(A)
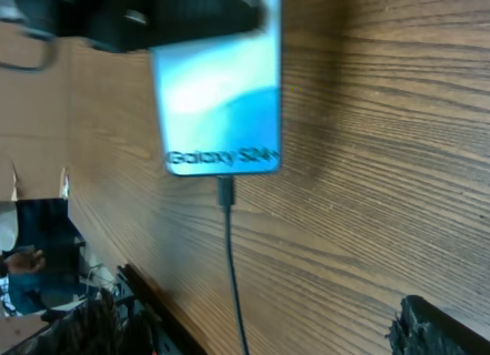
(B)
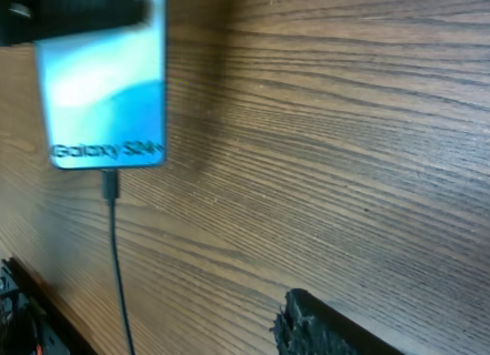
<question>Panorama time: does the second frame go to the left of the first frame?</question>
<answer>No</answer>
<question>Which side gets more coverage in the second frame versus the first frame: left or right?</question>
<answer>Right</answer>
